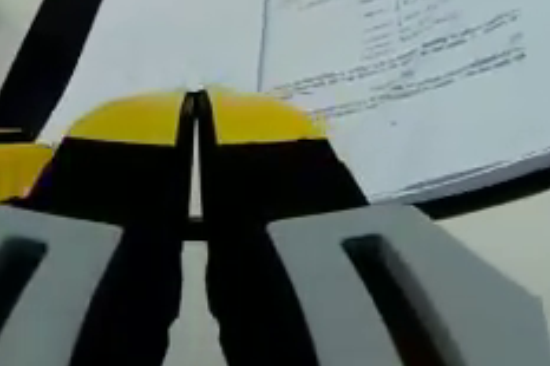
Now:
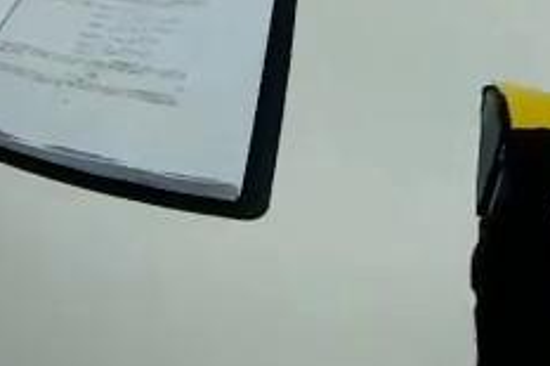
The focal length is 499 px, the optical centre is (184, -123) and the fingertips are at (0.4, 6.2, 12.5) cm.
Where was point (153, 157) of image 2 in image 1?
[534, 137]
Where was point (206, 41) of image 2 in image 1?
out of view
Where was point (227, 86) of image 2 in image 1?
out of view
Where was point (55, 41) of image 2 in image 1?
[338, 56]
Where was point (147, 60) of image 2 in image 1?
[460, 21]
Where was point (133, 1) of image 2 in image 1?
out of view
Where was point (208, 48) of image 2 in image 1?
out of view
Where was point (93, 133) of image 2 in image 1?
[447, 144]
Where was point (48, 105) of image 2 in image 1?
[376, 137]
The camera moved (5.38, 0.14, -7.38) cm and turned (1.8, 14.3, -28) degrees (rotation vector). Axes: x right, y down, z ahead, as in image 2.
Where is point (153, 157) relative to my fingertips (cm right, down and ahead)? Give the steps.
Match in image 1: (534, 137)
Lens distortion: too large to triangulate
Depth by eye ≈ 23.1 cm
Right of the camera ≈ -1.6 cm
Down from the camera ≈ 14.6 cm
From the fingertips = (right, down, depth) - fingertips = (-1.6, 14.6, 23.1) - (0.4, 6.2, 12.5) = (-2.0, 8.4, 10.6) cm
Is that point where the fingertips would close? no
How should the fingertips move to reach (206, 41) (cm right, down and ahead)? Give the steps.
Match in image 1: out of view, so can't triangulate
Depth by eye ≈ 30.7 cm
Right of the camera ≈ 1.4 cm
Down from the camera ≈ 10.5 cm
From the fingertips = (right, down, depth) - fingertips = (1.4, 10.5, 30.7) - (0.4, 6.2, 12.5) = (1.0, 4.3, 18.2) cm
Is that point where the fingertips would close? no
